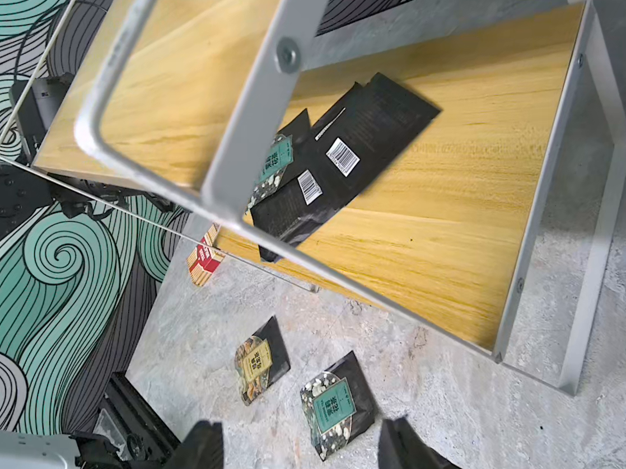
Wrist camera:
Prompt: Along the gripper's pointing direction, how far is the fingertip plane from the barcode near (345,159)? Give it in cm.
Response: 21.8 cm from the fingertips.

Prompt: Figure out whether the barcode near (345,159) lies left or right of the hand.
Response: That's right.

